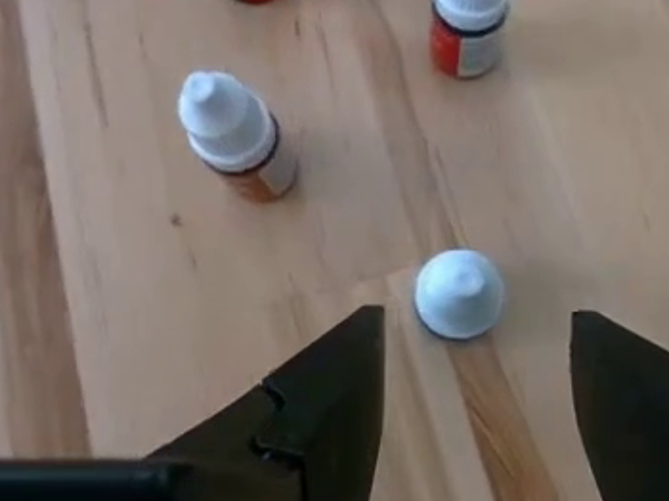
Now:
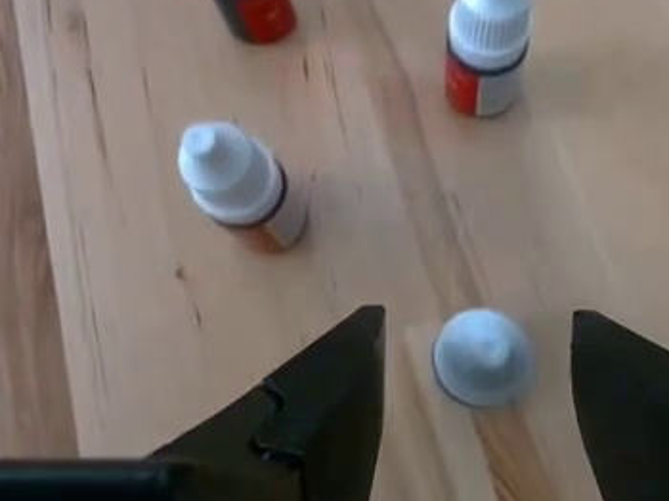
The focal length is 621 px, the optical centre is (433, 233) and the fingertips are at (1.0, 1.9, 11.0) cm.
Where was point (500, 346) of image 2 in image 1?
[477, 280]
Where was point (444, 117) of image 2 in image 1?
[428, 76]
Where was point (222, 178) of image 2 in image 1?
[220, 125]
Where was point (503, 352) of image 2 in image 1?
[480, 285]
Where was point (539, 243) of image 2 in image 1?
[516, 197]
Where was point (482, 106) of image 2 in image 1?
[464, 66]
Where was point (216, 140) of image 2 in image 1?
[215, 88]
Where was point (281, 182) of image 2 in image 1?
[275, 132]
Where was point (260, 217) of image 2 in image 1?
[254, 164]
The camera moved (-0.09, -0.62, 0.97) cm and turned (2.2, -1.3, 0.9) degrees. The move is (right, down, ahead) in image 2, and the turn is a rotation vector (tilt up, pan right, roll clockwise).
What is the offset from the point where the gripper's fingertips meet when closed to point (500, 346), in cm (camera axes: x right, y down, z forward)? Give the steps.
Same point in image 1: (477, 280)
Lens distortion: small
Without the rotation = (477, 280) rotated by (-2.2, 1.3, -0.9) degrees = (492, 303)
Disparity in y = 303 - 346 = -43 px
Pixels from centre = 303 - 233 = 70 px
Depth = (focal length * move down - pixels from centre * move ahead) / disparity = (621 * (-0.62) - 70 * 0.97) / (-43) = (-385.02 - 67.9) / (-43) = -452.92 / (-43) = 10.5 cm
Right of the camera = (x - centre x) * depth / focal length = (500 - 433) * 10.5 / 621 = 1.1 cm
Down from the camera = (y - centre y) * depth / focal length = (346 - 233) * 10.5 / 621 = 1.9 cm
From the fingertips = (right, down, depth) - fingertips = (1.1, 1.9, 10.5) - (1.0, 1.9, 11.0) = (0.1, 0.0, -0.5) cm
If I closed now, would that point be between the fingertips? yes
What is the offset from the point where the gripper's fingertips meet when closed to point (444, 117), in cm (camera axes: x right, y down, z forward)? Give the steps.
Same point in image 1: (428, 76)
Lens distortion: small
Without the rotation = (428, 76) rotated by (-2.2, 1.3, -0.9) degrees = (440, 101)
Disparity in y = 101 - 117 = -16 px
Pixels from centre = 101 - 233 = -132 px
Depth = (focal length * move down - pixels from centre * move ahead) / disparity = (621 * (-0.62) - (-132) * 0.97) / (-16) = (-385.02 - (-128.04)) / (-16) = -256.98 / (-16) = 16.1 cm
Right of the camera = (x - centre x) * depth / focal length = (444 - 433) * 16.1 / 621 = 0.3 cm
Down from the camera = (y - centre y) * depth / focal length = (117 - 233) * 16.1 / 621 = -3.0 cm
From the fingertips = (right, down, depth) - fingertips = (0.3, -3.0, 16.1) - (1.0, 1.9, 11.0) = (-0.7, -4.9, 5.1) cm
If I closed now, would that point be between the fingertips? no
